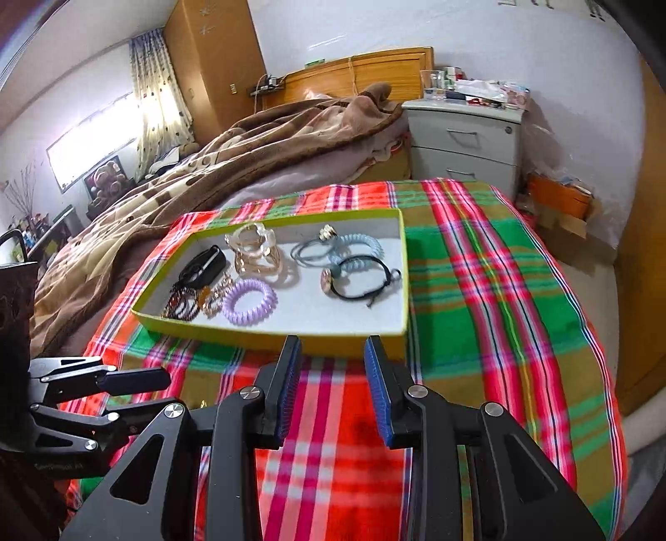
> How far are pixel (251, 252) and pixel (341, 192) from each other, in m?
Best guess: 0.182 meters.
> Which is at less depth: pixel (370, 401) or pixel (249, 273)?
Pixel (370, 401) is closer to the camera.
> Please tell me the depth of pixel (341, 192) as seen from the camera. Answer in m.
Pixel (341, 192) sits about 0.353 meters away.
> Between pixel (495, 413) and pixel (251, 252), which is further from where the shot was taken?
Pixel (251, 252) lies farther out.
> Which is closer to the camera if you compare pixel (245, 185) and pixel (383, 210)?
Pixel (383, 210).
